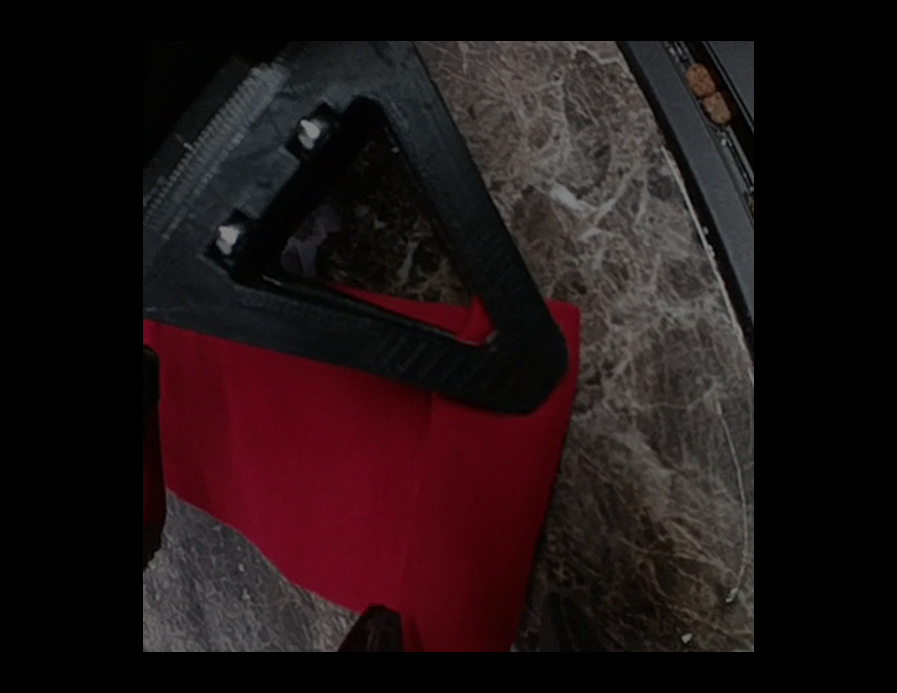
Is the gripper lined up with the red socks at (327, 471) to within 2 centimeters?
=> No.
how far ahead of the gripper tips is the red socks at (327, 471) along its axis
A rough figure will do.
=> 5 centimeters.
